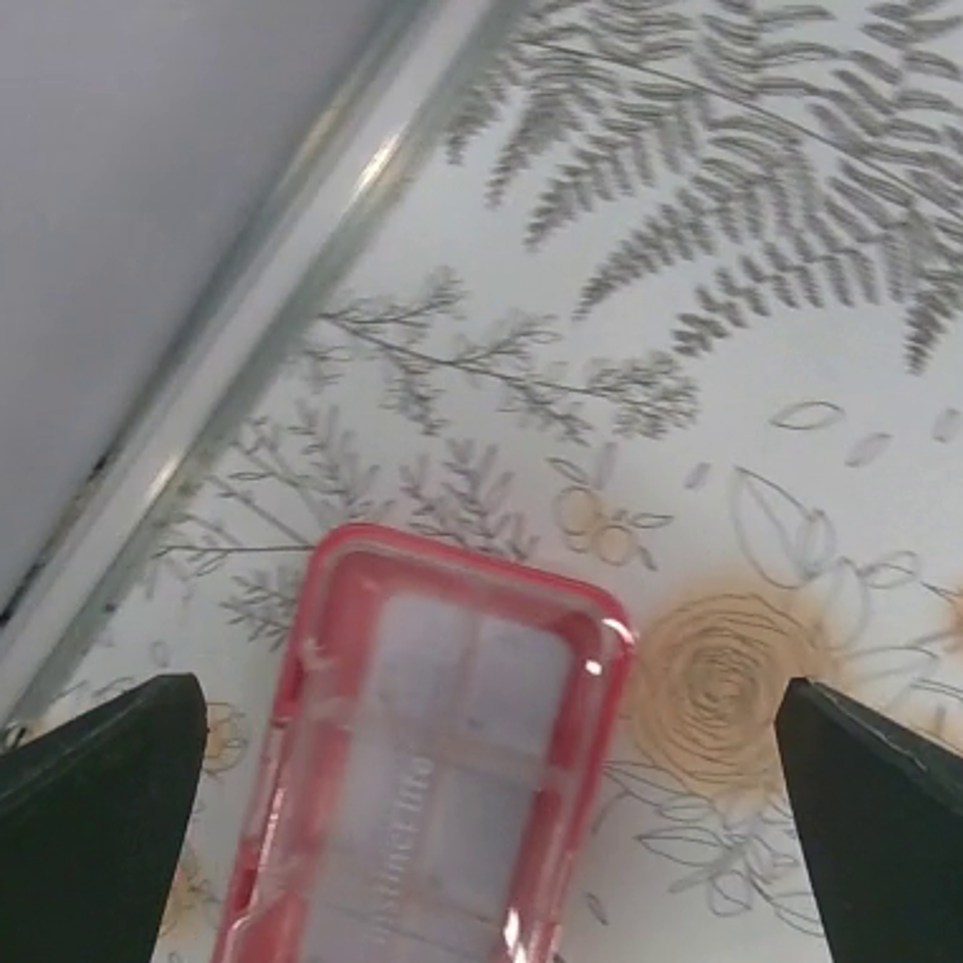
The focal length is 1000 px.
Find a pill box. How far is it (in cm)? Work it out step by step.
Position in the image: (451, 678)
Edge pixels: (258, 790), (566, 873)
Size in the image = sqrt((566 - 258)^2 + (873 - 790)^2) = 319 px
True size: about 6.9 cm
Depth = focal length * true size / size in the image = 1000 * 6.9 / 319 = 21.6 cm
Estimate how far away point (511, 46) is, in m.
0.206
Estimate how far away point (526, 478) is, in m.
0.208
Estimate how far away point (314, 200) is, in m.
0.231
